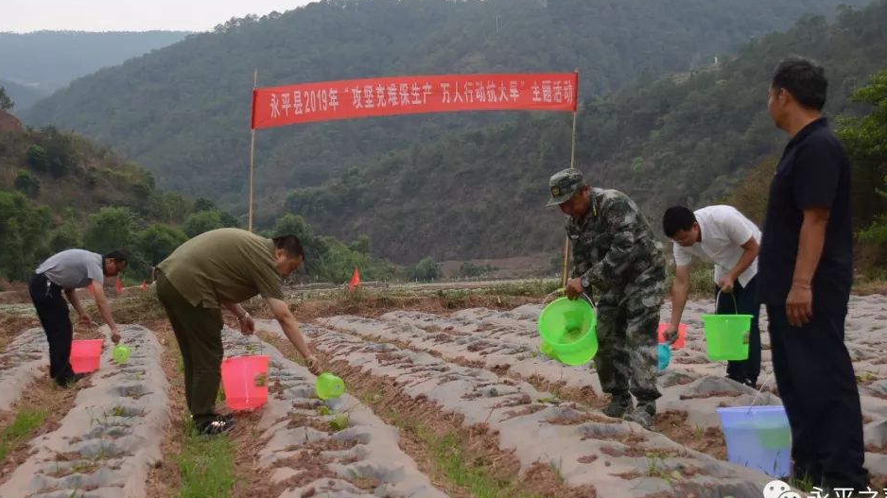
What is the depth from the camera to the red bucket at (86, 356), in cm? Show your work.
Edge pixels: (85, 339), (85, 375)
Real size across the view ≈ 31.5 cm
Size in pixels = 375 - 339 = 36 px
Focal length ≈ 910 px
Depth = focal length * real size / size in pixels = 910 * 31.5 / 36 = 796.2 cm
